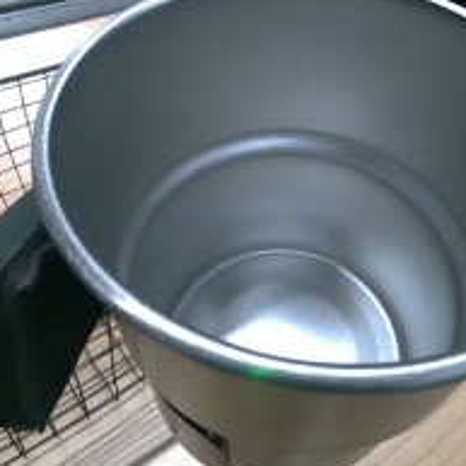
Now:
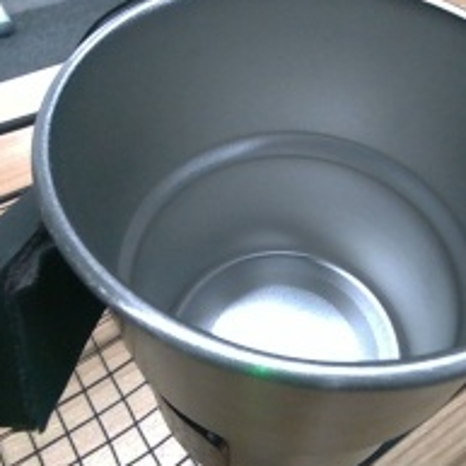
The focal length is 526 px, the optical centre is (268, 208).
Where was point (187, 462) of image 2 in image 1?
hidden
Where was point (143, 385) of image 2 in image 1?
hidden
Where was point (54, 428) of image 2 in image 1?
out of view
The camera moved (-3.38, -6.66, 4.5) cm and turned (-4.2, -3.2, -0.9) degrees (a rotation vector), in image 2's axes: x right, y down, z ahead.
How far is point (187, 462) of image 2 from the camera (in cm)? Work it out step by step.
Match in image 1: hidden, so can't triangulate
Estimated depth ≈ 21.4 cm
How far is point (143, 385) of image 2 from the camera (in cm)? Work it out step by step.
Match in image 1: hidden, so can't triangulate
Estimated depth ≈ 23.3 cm
